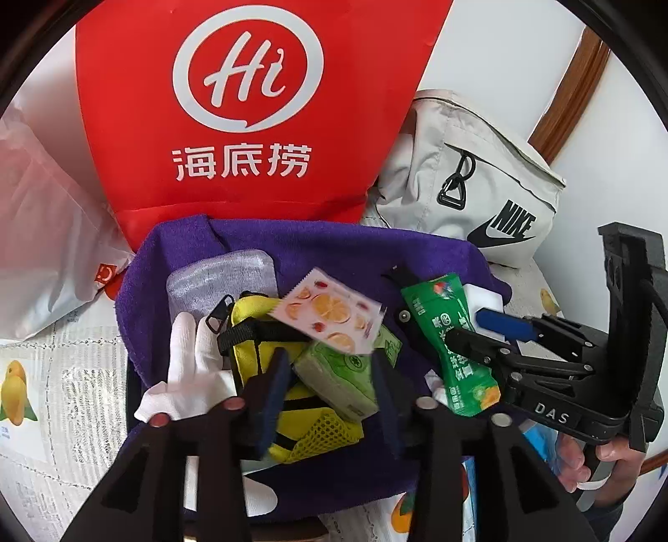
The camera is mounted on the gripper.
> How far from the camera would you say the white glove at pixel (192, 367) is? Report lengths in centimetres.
12.8 cm
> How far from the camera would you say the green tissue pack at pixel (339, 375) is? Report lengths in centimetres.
12.8 cm
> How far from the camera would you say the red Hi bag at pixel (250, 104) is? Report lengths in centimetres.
11.8 cm
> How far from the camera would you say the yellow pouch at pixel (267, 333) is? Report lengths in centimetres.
14.2 cm
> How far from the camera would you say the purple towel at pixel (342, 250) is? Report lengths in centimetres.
23.4 cm
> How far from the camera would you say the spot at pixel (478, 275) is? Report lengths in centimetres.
25.5 cm
